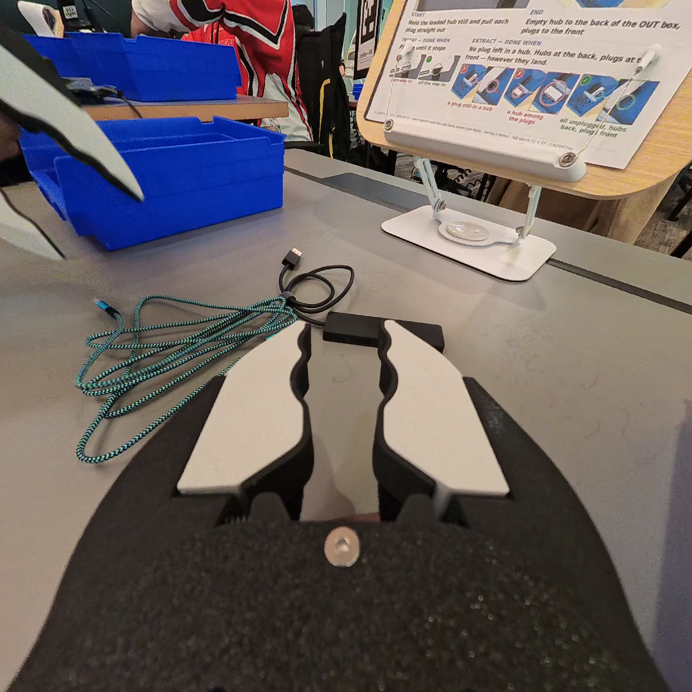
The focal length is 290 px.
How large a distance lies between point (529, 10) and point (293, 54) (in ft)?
3.779

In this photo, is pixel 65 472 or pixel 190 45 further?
pixel 190 45

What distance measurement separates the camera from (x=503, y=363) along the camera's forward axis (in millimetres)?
254

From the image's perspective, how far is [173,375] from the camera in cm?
22.5

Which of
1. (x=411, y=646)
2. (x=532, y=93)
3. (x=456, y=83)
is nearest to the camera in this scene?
(x=411, y=646)

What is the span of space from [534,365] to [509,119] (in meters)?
0.242

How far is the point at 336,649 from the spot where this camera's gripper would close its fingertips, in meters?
0.116

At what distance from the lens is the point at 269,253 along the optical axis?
0.377 m

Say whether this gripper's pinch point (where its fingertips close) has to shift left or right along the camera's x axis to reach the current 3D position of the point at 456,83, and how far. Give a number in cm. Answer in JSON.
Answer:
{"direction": "right", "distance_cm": 11.8}

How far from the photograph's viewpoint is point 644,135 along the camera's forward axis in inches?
9.29

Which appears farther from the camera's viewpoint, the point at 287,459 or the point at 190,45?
the point at 190,45

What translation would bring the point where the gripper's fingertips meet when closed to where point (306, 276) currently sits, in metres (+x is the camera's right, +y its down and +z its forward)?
(-0.045, -0.070, 0.189)

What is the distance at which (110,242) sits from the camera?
34.8 centimetres

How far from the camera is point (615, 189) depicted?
24.8cm

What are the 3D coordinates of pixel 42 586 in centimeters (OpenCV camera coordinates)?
(-14.0, 11.1, 13.4)

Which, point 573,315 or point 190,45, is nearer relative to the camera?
point 573,315

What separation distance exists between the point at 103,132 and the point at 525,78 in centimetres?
55.7

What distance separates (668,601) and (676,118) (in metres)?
0.329

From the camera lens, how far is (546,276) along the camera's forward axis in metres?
0.372

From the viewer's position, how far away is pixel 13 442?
18.1 cm

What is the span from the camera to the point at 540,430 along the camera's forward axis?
0.207 m

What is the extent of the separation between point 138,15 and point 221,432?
129.1cm

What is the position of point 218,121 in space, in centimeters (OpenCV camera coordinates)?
(-22.8, -40.2, 51.9)

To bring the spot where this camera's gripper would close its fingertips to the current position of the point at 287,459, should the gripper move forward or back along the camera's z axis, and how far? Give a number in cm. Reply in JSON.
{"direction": "back", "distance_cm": 7.6}

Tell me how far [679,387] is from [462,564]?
327 millimetres

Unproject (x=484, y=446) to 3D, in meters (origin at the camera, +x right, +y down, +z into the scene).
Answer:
(0.034, 0.025, 0.071)

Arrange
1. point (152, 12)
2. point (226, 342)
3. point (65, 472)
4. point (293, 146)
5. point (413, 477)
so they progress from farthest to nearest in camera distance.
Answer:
point (293, 146) → point (152, 12) → point (226, 342) → point (65, 472) → point (413, 477)
